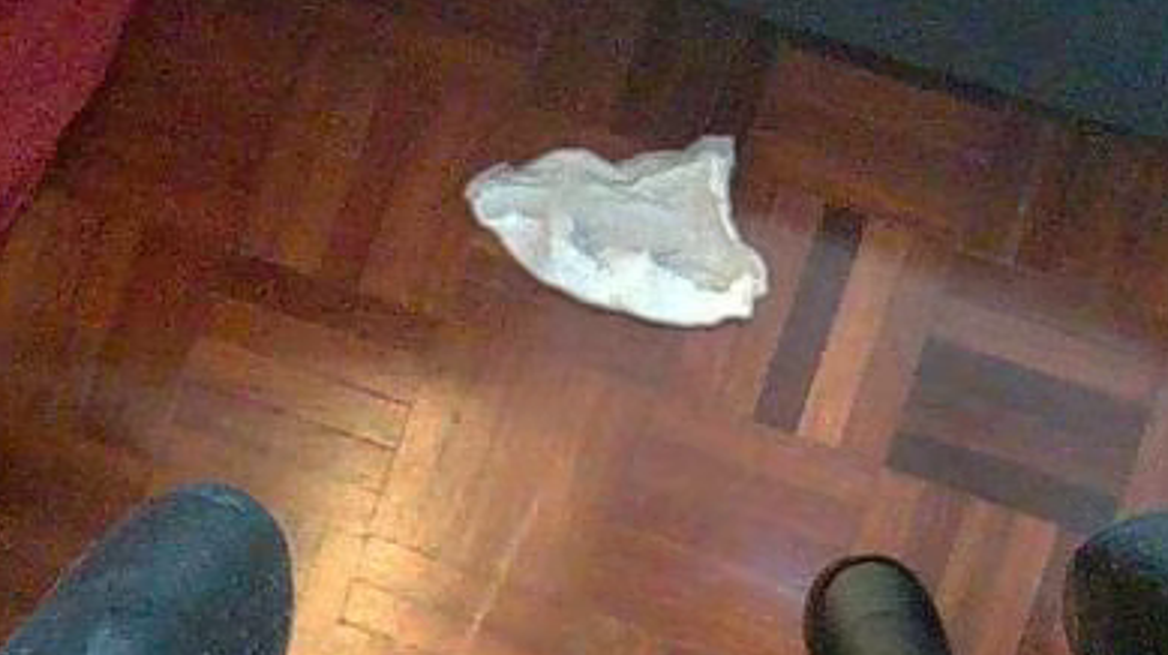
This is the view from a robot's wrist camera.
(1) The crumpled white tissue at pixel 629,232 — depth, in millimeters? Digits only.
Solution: 669
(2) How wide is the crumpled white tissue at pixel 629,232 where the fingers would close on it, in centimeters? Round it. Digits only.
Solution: 9
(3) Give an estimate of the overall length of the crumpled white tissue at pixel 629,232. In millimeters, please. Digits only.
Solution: 131
